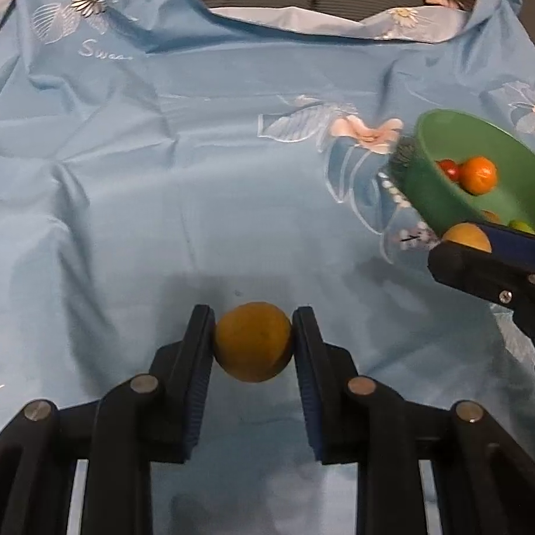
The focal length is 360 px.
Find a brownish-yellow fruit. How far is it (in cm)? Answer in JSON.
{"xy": [251, 336], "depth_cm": 10.2}
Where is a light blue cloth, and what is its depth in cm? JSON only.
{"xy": [134, 160], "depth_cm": 29.9}
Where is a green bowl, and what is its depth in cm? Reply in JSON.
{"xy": [530, 194], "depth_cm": 33.1}
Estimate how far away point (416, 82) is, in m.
0.528
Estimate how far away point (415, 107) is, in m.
0.481
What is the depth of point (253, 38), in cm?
54.5
